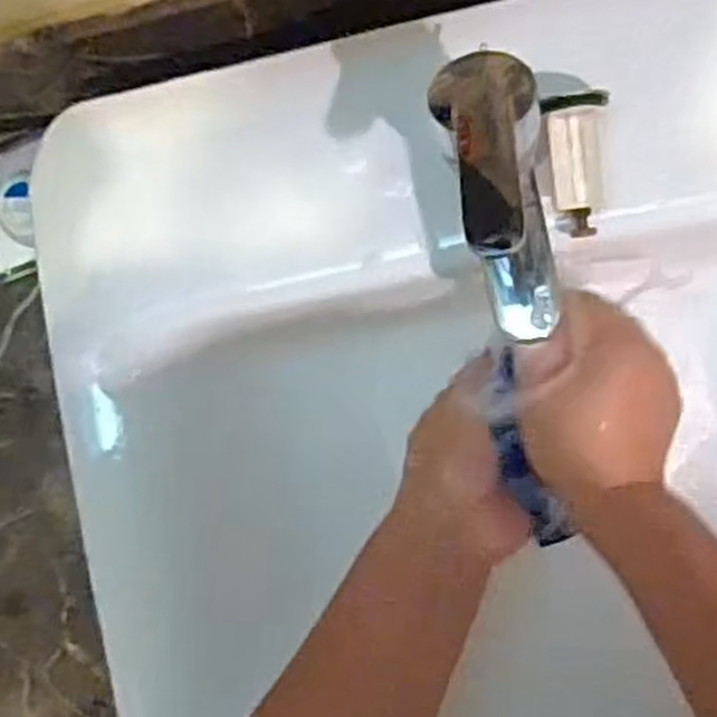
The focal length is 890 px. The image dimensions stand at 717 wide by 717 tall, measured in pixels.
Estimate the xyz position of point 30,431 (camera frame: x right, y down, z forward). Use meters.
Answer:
(-0.222, 0.052, 0.637)

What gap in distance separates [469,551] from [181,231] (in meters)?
0.241

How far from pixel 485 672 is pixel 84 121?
38.5 cm

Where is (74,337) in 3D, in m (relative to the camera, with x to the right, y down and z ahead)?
(-0.157, -0.010, 0.523)

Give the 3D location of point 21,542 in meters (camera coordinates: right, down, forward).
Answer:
(-0.229, 0.129, 0.635)

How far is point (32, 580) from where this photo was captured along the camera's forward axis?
633mm

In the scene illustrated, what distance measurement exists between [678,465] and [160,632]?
1.118 ft

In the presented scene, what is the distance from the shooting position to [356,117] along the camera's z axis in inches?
19.33

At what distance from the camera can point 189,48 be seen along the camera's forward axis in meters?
0.596

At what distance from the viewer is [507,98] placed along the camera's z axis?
357 mm

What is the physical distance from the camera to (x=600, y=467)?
42.0 cm

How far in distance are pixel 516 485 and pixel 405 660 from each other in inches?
4.21

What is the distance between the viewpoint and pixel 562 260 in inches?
18.71

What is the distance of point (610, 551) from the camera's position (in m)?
0.402

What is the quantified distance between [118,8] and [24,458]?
0.303 m

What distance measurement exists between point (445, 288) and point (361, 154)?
0.086m

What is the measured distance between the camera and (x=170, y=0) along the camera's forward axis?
515 mm

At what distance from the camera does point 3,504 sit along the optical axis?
0.637 meters
